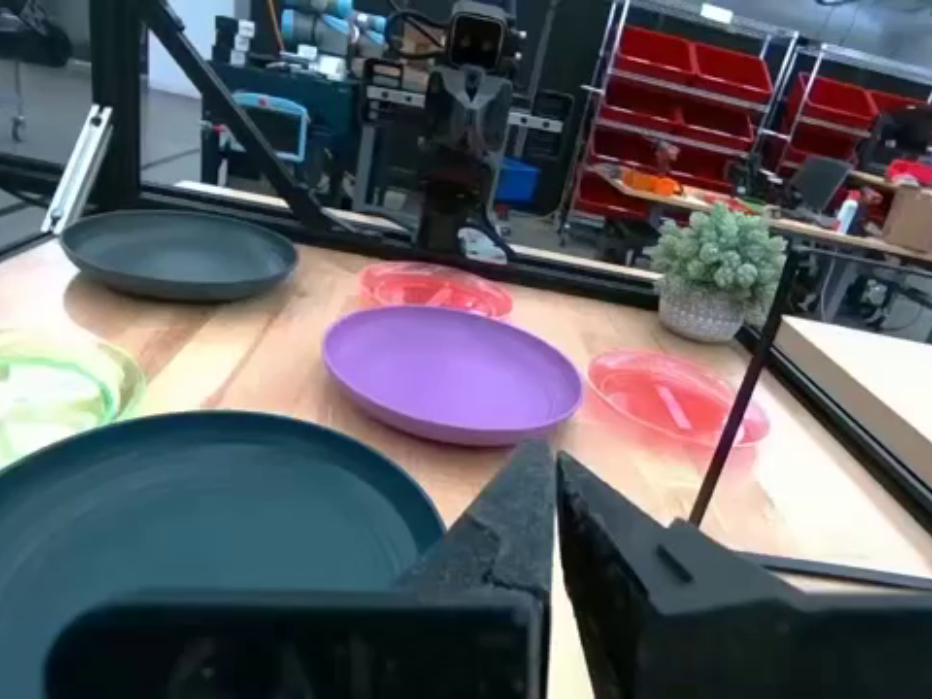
[request] Which half of the photo could be discarded by mistake without losing the part of the dark teal plate at (204, 501), left or right?
[reply] Right
[request] If the goal is to get the dark teal plate at (204, 501) farther from the photo's vertical midline, should I tap its right or left side?
[reply] Right
